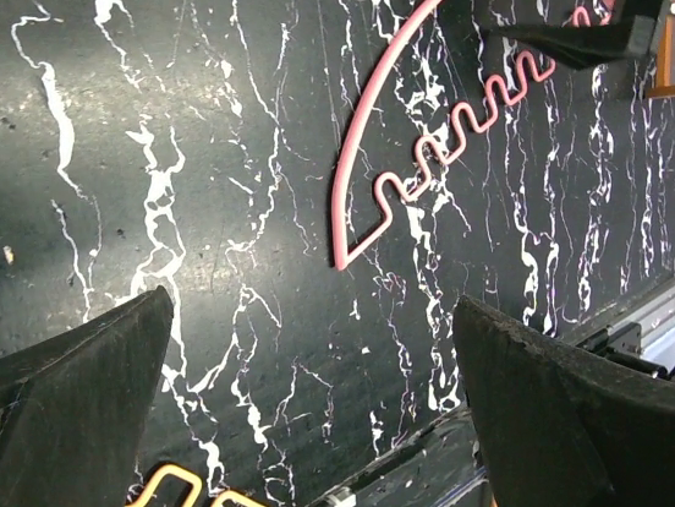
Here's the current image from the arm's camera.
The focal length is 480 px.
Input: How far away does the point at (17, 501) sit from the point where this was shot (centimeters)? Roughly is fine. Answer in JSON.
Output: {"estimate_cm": 7}
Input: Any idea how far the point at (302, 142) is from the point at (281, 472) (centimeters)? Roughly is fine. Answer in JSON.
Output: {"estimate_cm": 22}
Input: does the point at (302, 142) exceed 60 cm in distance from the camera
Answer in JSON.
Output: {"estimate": false}
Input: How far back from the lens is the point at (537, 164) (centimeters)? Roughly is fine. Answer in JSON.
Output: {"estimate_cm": 46}
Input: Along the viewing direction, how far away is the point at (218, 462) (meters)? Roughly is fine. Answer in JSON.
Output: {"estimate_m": 0.30}
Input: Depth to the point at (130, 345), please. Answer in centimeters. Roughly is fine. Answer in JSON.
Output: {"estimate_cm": 12}
